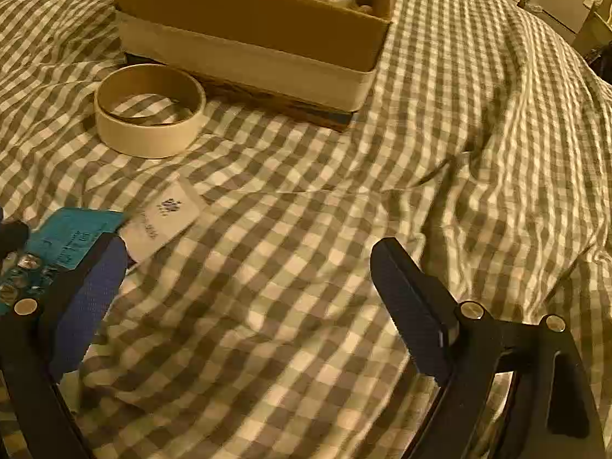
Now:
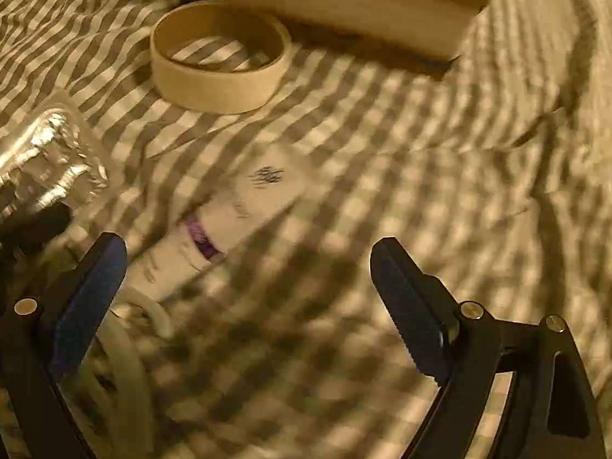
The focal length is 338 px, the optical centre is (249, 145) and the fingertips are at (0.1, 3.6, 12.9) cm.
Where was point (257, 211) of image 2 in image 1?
[161, 233]
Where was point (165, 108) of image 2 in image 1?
[104, 150]
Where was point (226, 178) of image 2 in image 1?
[141, 207]
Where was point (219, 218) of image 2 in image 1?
[134, 237]
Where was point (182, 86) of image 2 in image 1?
[117, 135]
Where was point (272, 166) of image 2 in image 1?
[173, 198]
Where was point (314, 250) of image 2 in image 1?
[201, 264]
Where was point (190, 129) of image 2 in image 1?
[121, 169]
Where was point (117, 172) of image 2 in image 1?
[63, 198]
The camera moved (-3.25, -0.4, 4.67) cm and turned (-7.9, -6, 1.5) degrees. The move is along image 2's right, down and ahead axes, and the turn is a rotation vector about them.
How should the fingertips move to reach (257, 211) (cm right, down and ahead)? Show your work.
In image 1: (161, 233)
Lens distortion: too large to triangulate
Depth ≈ 13.5 cm
Right of the camera = (x - centre x) · depth / focal length = (257 - 249) · 13.5 / 338 = 0.3 cm
Down from the camera = (y - centre y) · depth / focal length = (211 - 145) · 13.5 / 338 = 2.6 cm
Offset = (right, down, depth) - fingertips = (0.3, 2.6, 13.5) - (0.1, 3.6, 12.9) = (0.2, -1.0, 0.6) cm
Between the fingers? maybe
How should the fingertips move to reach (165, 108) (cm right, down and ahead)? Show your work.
In image 1: (104, 150)
Lens distortion: too large to triangulate
Depth ≈ 19.5 cm
Right of the camera ≈ -5.0 cm
Down from the camera ≈ -2.2 cm
Offset = (right, down, depth) - fingertips = (-5.0, -2.2, 19.5) - (0.1, 3.6, 12.9) = (-5.1, -5.8, 6.6) cm
Between the fingers? no
